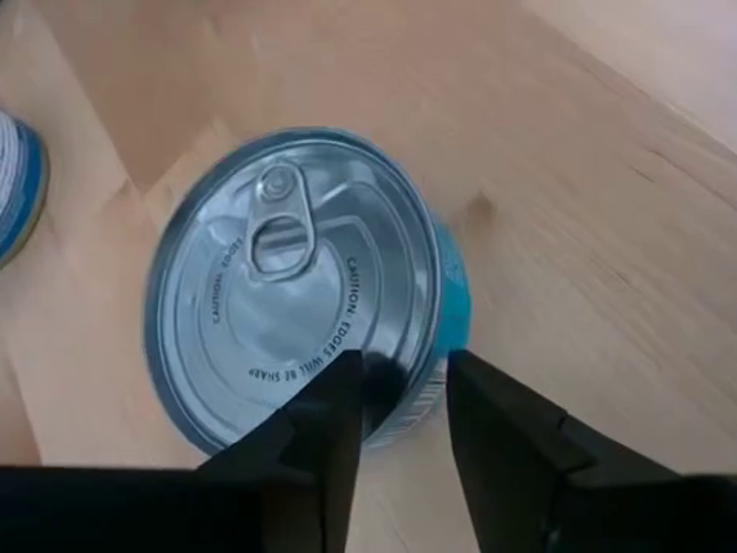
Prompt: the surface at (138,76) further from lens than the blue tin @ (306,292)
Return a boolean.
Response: true

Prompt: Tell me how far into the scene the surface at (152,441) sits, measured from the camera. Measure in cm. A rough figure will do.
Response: 17 centimetres

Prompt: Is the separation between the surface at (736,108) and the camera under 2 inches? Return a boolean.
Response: false

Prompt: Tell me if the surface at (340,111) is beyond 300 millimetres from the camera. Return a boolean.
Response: false

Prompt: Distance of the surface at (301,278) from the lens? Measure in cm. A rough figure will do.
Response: 12 centimetres

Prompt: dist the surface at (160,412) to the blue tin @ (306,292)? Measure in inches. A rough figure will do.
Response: 4 inches

